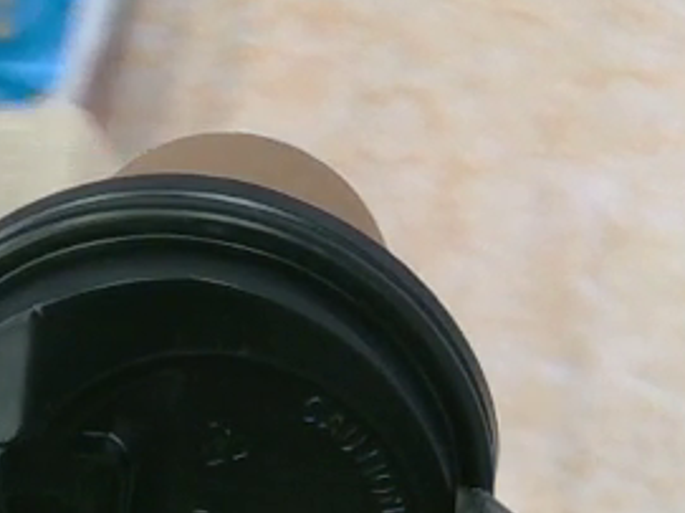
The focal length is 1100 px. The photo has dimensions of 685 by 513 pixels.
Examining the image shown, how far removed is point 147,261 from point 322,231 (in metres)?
0.02

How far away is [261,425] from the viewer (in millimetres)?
140

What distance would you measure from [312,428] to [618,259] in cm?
54.1

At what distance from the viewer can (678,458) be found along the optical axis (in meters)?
0.59

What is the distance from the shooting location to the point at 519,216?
26.81 inches

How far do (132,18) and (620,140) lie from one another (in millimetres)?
367

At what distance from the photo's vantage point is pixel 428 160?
71.5 cm

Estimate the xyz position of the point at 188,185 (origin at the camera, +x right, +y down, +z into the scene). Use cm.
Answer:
(-2.0, -0.9, 13.8)

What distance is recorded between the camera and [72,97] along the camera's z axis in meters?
0.65

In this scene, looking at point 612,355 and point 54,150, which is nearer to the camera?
point 54,150

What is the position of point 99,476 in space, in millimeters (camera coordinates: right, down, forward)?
(-32, 29, 140)

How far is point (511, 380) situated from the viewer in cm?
62.4

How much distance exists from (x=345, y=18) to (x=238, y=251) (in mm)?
674

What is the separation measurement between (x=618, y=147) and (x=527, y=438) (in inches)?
7.98

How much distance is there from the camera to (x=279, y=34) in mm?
793

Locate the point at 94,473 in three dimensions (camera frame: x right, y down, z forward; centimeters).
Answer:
(-3.3, 2.9, 14.0)

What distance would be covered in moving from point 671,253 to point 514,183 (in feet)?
0.34

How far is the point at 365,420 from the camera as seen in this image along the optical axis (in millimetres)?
139

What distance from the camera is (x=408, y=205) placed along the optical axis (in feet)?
2.29
